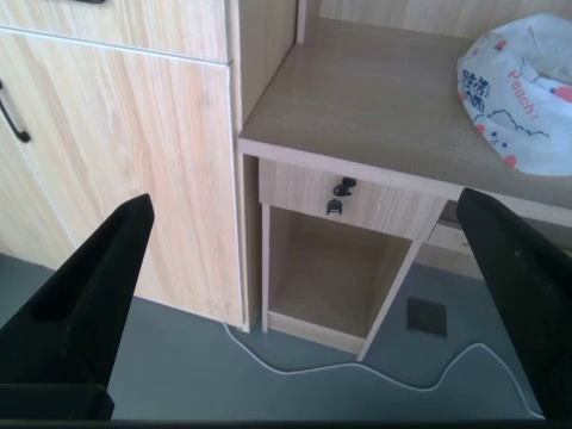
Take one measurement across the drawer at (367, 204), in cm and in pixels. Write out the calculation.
Real size ≈ 26.7 cm
Opposite edges: (260, 180), (436, 220)
Apparent size = √((436 − 260)² + (220 − 180)²) = 180 px
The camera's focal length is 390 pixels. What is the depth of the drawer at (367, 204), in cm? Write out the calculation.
Distance = focal length × real size / apparent size = 390 × 26.7 / 180 = 57.9 cm
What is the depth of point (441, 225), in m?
0.573
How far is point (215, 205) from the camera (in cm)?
67.1
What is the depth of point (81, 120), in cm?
61.3
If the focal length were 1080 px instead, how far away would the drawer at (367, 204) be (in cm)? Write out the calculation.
Distance = focal length × real size / apparent size = 1080 × 26.7 / 180 = 160.2 cm
